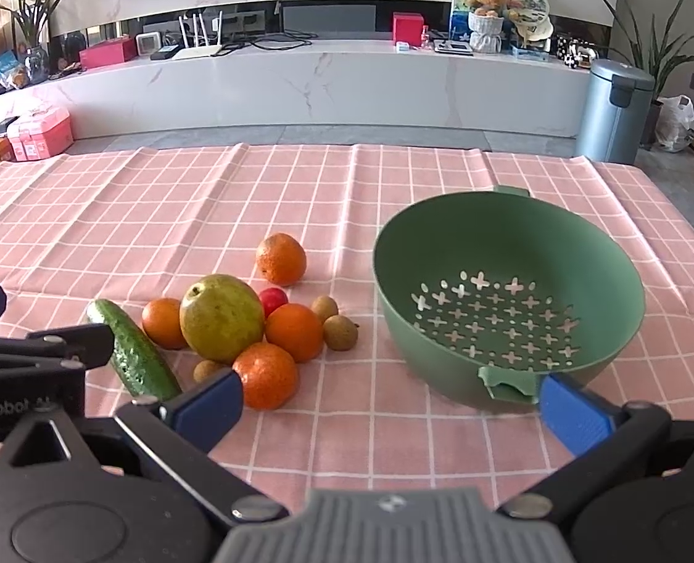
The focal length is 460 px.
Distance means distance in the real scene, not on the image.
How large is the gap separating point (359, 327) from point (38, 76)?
7.582 feet

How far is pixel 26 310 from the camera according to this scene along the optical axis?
0.39 meters

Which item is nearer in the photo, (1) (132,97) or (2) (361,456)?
(2) (361,456)

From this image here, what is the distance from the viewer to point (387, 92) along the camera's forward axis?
1.68 m

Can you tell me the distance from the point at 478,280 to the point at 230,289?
8.54 inches

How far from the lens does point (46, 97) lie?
1.73 m

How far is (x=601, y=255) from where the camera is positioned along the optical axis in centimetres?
32.6

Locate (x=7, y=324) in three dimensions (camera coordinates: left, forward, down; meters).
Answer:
(0.343, 0.371, 0.045)

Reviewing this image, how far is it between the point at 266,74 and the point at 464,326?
160.2 centimetres

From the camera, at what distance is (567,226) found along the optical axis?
13.65 inches

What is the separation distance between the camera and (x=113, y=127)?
1.82m

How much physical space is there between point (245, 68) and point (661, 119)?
1.80 metres

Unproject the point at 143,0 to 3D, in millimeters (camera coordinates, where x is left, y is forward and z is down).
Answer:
(968, 1681, -1263)

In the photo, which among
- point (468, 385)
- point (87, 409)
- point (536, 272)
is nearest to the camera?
point (468, 385)

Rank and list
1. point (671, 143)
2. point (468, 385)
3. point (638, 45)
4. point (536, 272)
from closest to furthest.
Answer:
point (468, 385)
point (536, 272)
point (638, 45)
point (671, 143)

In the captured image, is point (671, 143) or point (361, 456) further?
point (671, 143)

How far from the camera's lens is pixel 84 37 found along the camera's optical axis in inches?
70.96

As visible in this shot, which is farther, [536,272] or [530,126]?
[530,126]

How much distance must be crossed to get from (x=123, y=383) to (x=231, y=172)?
360 millimetres

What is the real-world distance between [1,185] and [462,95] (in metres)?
1.58

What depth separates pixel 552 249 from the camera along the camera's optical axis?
36.1 centimetres

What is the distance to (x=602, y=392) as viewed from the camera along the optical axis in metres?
0.31

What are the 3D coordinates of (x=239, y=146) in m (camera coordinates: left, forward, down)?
(0.159, 0.642, -0.194)
